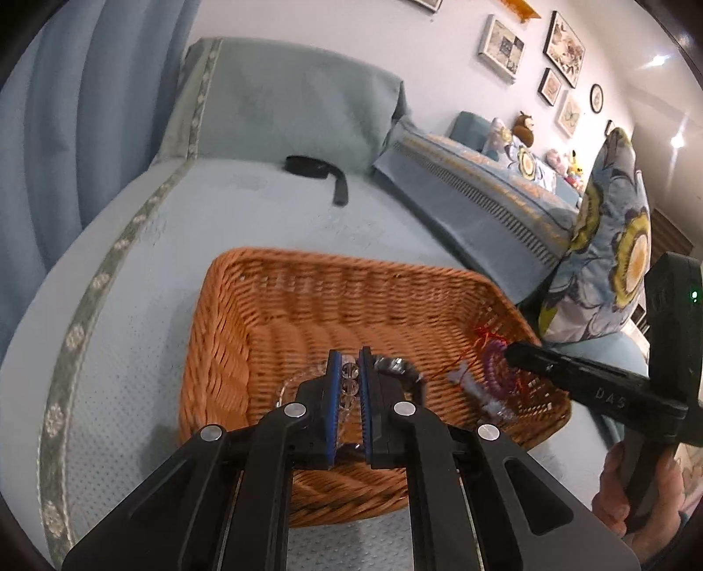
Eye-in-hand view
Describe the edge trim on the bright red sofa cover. The cover is pale blue-grey, not red.
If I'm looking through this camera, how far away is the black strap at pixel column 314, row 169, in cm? 72.0 centimeters
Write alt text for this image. A black gripper reaches over an orange-brown wicker basket of small accessories on a pale blue-grey sofa.
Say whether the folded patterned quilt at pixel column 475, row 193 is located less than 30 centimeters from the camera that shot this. no
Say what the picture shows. A hand-held gripper is positioned over a wicker basket holding bracelets and other small items, on a covered sofa with a flowered cushion and framed pictures on the wall behind.
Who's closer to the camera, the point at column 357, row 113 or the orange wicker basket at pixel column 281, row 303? the orange wicker basket at pixel column 281, row 303
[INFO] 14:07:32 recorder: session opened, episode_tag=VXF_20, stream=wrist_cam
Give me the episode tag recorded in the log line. The episode tag is VXF_20.
